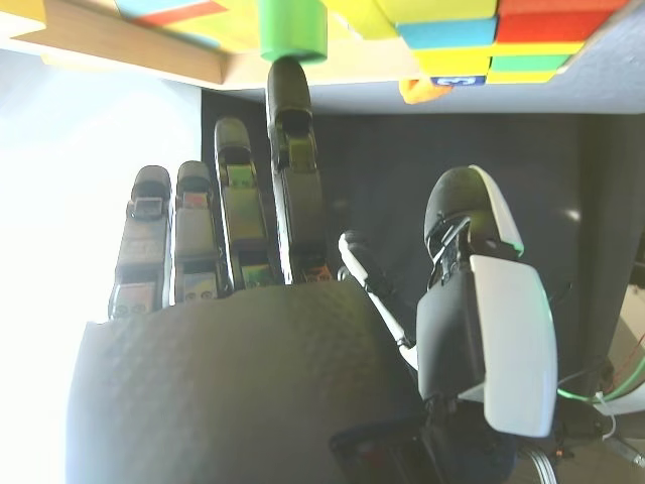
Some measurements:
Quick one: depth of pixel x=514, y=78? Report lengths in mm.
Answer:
162 mm
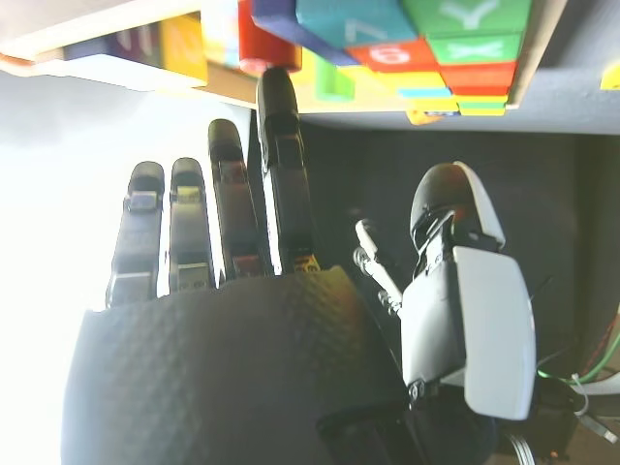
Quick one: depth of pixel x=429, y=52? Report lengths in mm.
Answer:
111 mm
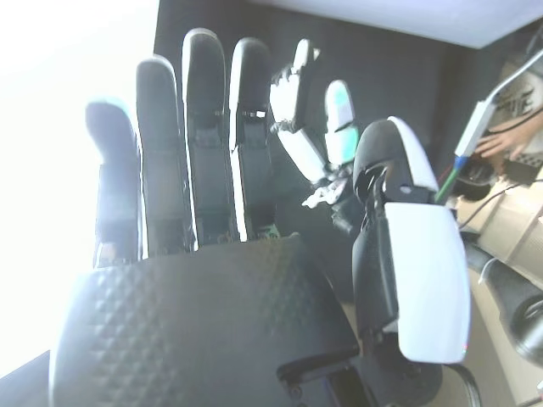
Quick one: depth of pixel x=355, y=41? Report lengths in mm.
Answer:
799 mm
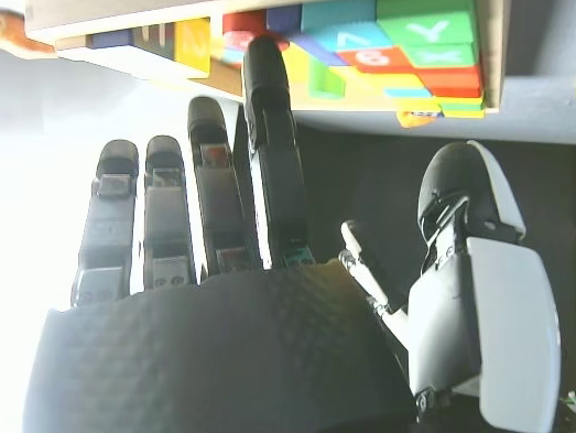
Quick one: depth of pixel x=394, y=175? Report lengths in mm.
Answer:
903 mm
